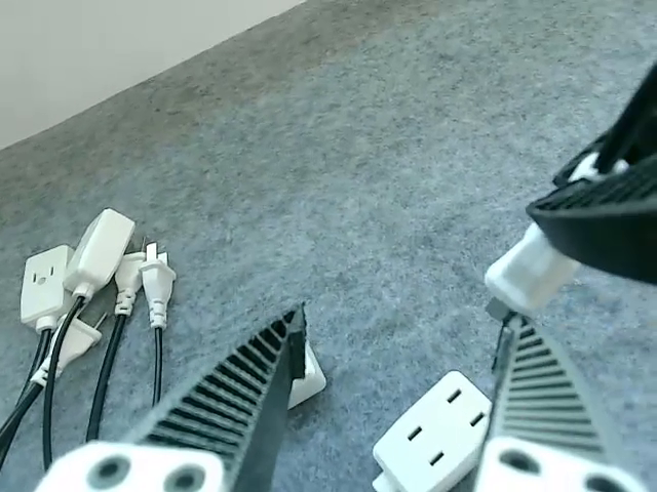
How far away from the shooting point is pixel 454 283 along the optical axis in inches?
10.03

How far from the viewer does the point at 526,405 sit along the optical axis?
9.1 cm

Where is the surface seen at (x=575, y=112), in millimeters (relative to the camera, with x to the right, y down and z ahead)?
(172, -95, 322)

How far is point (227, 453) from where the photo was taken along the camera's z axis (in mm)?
83

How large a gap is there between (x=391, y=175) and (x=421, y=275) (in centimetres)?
9.3

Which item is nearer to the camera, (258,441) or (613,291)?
(258,441)

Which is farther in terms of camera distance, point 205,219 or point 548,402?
point 205,219

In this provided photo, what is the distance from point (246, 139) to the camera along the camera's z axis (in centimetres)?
39.9

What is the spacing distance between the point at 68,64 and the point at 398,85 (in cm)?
31.3

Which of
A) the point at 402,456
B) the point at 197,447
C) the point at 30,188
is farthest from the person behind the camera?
the point at 30,188

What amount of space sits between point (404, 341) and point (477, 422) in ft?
0.184

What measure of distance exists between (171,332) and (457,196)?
0.651 ft

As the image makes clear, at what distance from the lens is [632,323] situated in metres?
0.216

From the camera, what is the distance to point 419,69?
40.9 cm

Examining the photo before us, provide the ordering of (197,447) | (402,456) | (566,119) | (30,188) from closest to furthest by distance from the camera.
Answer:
(197,447) → (402,456) → (566,119) → (30,188)

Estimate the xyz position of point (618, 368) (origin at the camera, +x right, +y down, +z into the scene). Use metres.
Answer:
(0.129, 0.053, 0.205)

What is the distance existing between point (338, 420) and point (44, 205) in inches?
13.25

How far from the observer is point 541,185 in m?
0.286

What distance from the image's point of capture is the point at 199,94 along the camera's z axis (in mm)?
468

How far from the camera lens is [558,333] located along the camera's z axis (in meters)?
0.222

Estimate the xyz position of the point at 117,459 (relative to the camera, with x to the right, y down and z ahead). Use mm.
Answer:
(-34, 34, 75)

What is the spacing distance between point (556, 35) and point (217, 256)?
335mm

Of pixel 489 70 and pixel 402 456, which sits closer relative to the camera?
pixel 402 456
